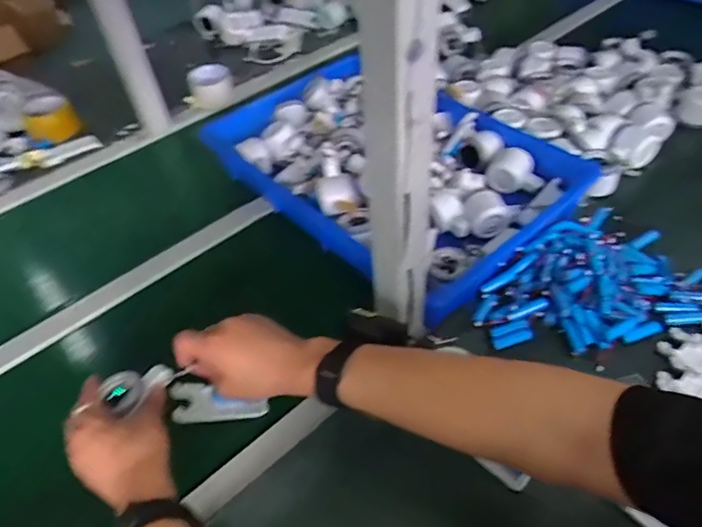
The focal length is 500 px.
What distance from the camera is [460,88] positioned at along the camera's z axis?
0.97m

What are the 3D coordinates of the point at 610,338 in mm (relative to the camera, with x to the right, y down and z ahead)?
(312, 90, 602)

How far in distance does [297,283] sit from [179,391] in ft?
1.21

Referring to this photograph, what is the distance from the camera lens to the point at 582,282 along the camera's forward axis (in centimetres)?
62.7

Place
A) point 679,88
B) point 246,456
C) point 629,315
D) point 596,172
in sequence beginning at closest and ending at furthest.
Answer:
point 246,456
point 629,315
point 596,172
point 679,88

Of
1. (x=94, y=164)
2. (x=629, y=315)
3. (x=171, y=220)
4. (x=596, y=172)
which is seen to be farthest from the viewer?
(x=171, y=220)

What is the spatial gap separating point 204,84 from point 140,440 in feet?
2.79

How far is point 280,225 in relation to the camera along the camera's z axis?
0.84 m

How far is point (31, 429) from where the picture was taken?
0.87m

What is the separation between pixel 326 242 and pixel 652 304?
437 mm

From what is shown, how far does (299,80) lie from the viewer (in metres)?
0.98

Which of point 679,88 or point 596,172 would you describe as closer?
point 596,172

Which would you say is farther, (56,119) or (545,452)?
(56,119)

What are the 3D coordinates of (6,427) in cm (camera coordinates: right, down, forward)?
(-57.8, 27.6, 84.3)

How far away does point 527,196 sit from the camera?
798 mm

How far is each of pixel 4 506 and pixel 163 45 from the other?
111.8 cm

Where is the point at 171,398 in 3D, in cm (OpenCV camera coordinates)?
(-19.7, 14.8, 55.2)

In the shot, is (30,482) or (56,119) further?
(56,119)

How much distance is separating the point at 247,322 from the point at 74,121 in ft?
2.75

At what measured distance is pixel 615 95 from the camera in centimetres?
90.9

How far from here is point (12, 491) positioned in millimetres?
825

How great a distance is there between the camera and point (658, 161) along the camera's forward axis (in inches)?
33.88

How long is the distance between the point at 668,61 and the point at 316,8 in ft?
2.73
